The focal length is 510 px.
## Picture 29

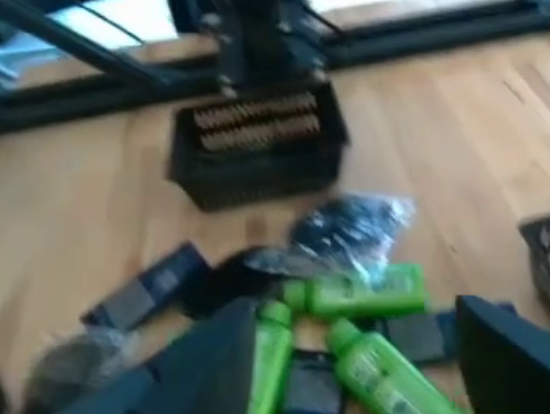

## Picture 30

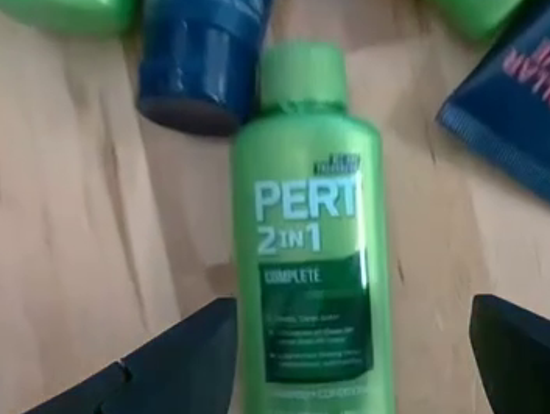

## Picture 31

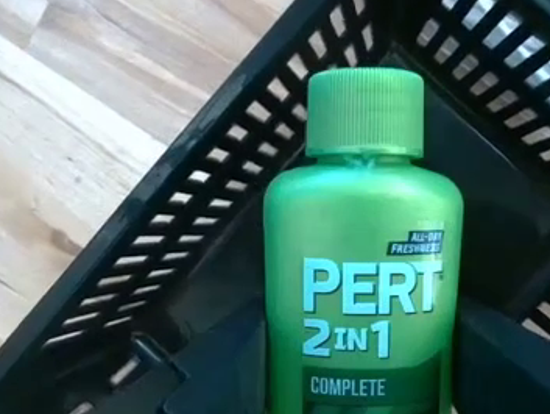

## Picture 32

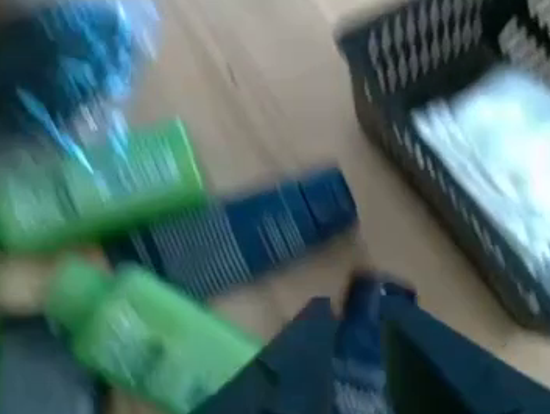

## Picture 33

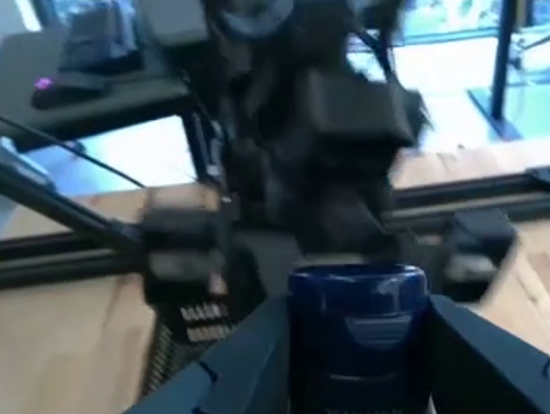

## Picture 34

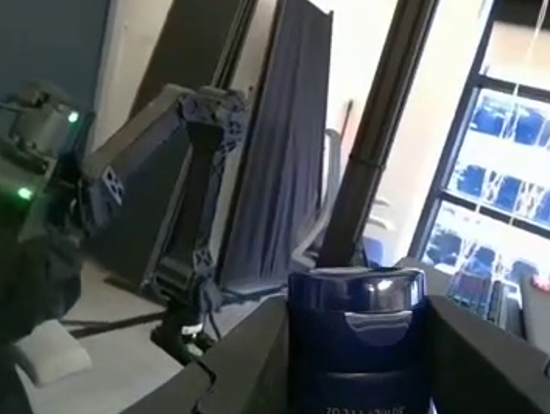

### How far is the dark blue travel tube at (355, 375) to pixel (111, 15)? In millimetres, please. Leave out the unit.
2322

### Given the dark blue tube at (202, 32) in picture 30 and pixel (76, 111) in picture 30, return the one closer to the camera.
dark blue tube at (202, 32) in picture 30

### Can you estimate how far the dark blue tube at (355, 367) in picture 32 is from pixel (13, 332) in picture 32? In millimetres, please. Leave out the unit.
129

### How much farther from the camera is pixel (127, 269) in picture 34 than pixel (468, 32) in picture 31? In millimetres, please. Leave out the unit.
2813

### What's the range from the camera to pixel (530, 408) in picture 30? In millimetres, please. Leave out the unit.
78

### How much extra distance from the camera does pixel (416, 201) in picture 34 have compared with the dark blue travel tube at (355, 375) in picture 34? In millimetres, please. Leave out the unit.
3373

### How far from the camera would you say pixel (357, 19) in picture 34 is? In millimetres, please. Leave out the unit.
3095

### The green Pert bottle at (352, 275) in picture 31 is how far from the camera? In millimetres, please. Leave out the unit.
81

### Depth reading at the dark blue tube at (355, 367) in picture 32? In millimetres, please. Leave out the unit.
177

